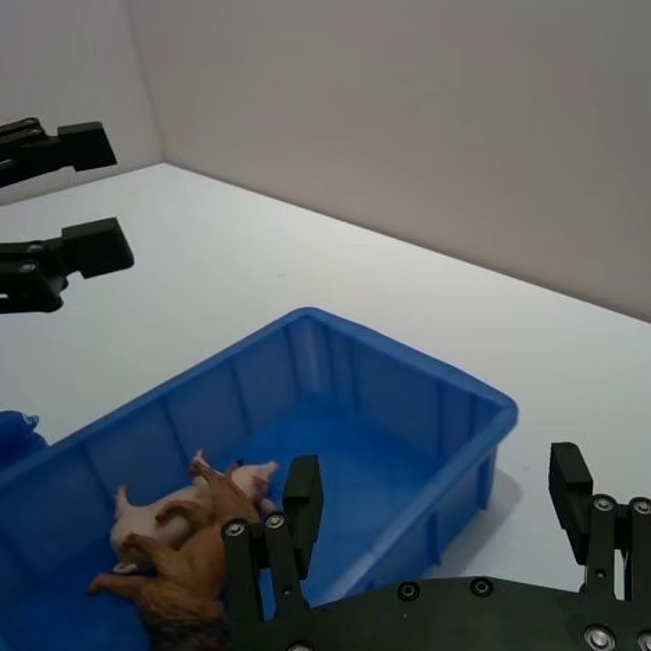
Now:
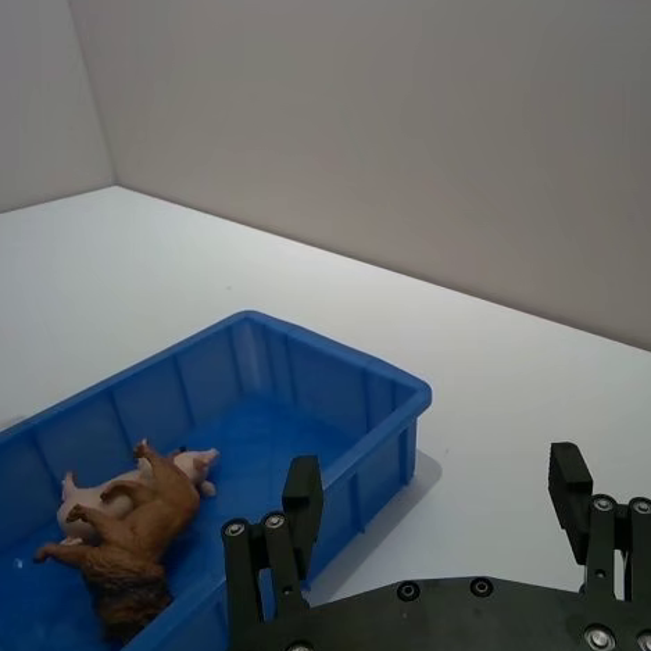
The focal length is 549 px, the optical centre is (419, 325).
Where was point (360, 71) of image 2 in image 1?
[426, 39]
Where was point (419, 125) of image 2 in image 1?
[492, 99]
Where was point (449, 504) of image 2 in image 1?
[532, 534]
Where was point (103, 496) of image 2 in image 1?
[158, 517]
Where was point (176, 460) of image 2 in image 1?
[234, 476]
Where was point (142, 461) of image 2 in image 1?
[198, 479]
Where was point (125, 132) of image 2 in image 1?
[175, 108]
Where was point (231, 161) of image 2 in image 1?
[283, 139]
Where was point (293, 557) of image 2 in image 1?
on the gripper
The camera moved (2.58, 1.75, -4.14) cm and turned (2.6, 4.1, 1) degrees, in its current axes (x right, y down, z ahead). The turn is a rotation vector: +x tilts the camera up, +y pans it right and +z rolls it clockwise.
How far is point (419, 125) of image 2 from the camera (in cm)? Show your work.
Match in image 1: (492, 99)
Lens distortion: small
Corrected for the turn = (492, 99) rotated by (-2.6, -4.1, -1) degrees = (448, 128)
Disparity in x = 448 - 419 = 29 px
Pixels from centre = 448 - 419 = 29 px
Depth = (focal length * move right - pixels from centre * move ahead) / disparity = (549 * 2.58 - 29 * (-4.14)) / 29 = (1416.42 - (-120.06)) / 29 = 1536.48 / 29 = 53.0 cm
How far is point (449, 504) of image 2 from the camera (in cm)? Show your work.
Match in image 1: (532, 534)
Lens distortion: small
Corrected for the turn = (532, 534) rotated by (-2.6, -4.1, -1) degrees = (497, 559)
Disparity in y = 559 - 504 = 55 px
Pixels from centre = 559 - 325 = 234 px
Depth = (focal length * move down - pixels from centre * move ahead) / disparity = (549 * 1.75 - 234 * (-4.14)) / 55 = (960.75 - (-968.76)) / 55 = 1929.51 / 55 = 35.1 cm
